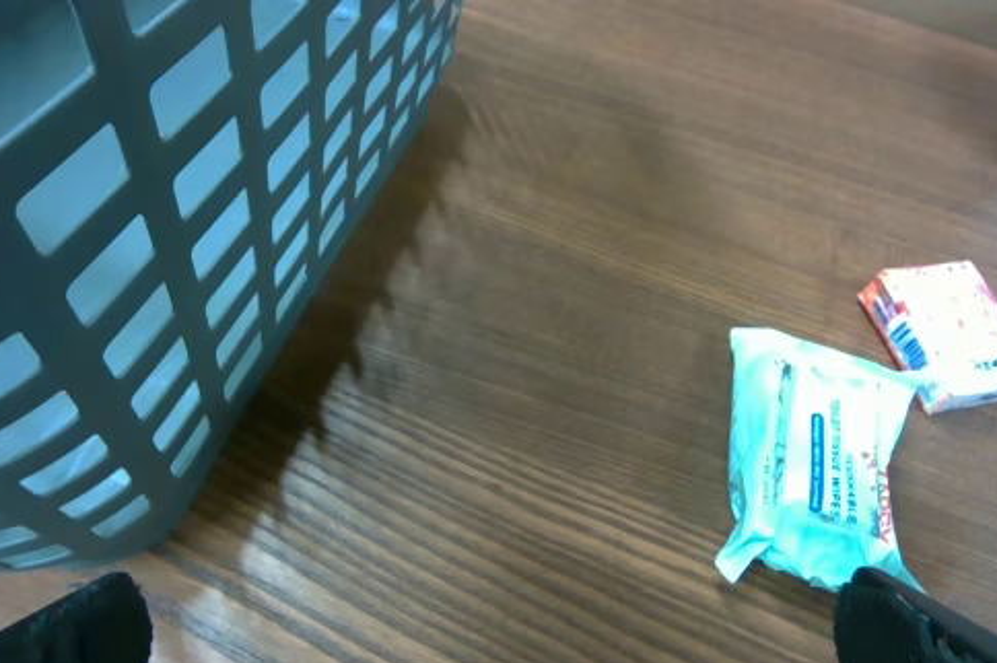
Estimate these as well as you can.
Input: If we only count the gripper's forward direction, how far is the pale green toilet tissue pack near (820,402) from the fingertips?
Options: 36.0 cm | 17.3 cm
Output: 17.3 cm
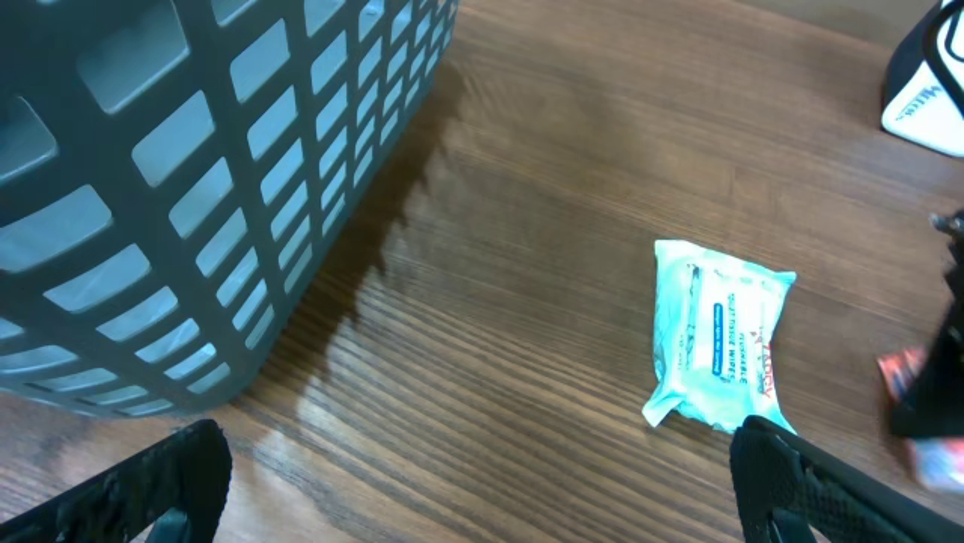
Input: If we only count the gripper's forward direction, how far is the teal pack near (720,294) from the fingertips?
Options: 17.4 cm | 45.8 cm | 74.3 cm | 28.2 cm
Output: 17.4 cm
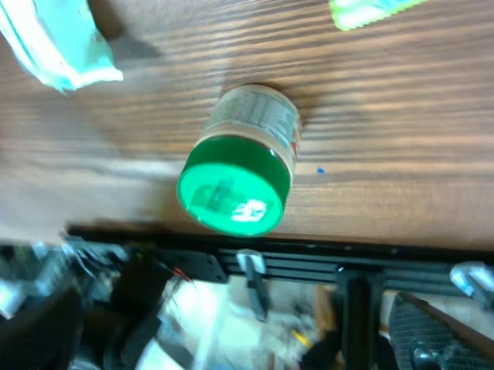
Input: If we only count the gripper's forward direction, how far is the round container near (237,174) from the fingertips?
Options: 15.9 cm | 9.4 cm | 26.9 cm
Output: 9.4 cm
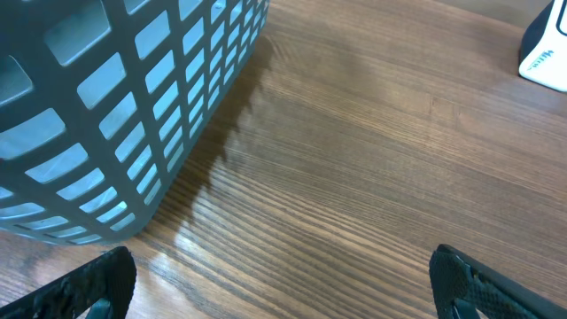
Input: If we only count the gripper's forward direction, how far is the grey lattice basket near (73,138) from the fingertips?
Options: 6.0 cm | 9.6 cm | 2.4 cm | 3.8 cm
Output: 3.8 cm
